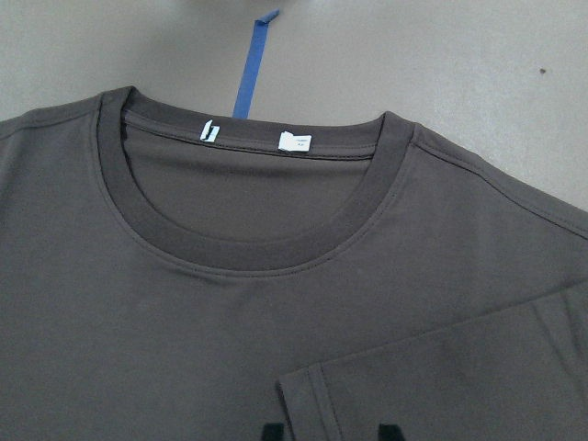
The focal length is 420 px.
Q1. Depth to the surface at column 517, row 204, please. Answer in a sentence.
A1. The surface at column 517, row 204 is at a depth of 0.242 m.

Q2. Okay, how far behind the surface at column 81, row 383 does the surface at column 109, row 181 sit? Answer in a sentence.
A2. The distance from the camera to the surface at column 109, row 181 exceeds that to the surface at column 81, row 383 by 0.040 m.

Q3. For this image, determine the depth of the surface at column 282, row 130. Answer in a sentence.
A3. Looking through the camera, the surface at column 282, row 130 is about 0.268 m away.

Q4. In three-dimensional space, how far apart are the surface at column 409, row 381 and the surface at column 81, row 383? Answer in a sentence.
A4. Taking depth into account, the surface at column 409, row 381 and the surface at column 81, row 383 are 0.171 m apart.

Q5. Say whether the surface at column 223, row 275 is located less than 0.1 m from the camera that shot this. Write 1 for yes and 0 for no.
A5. 0

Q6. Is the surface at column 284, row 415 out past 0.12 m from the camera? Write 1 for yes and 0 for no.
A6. 1

